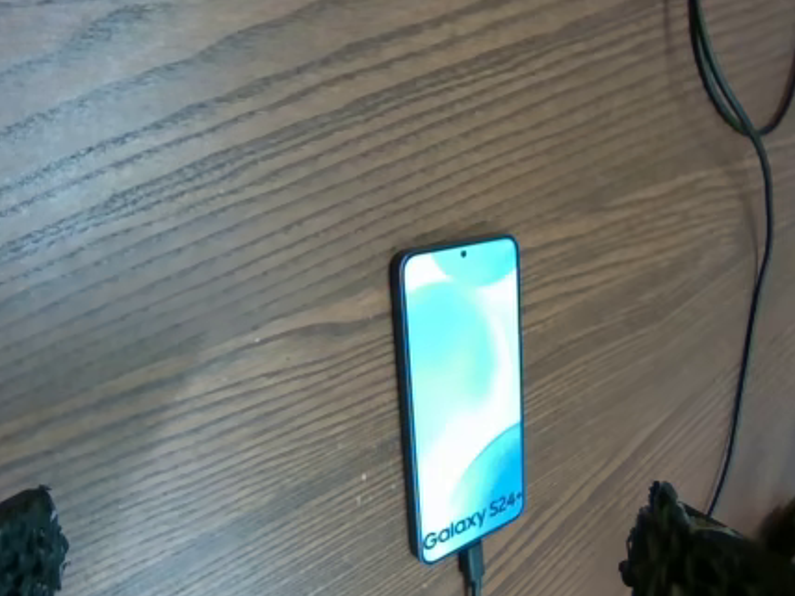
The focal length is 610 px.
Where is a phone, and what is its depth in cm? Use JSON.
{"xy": [463, 396], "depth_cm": 29.6}
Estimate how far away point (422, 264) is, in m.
0.27
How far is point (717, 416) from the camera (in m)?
0.47
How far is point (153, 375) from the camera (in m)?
0.22
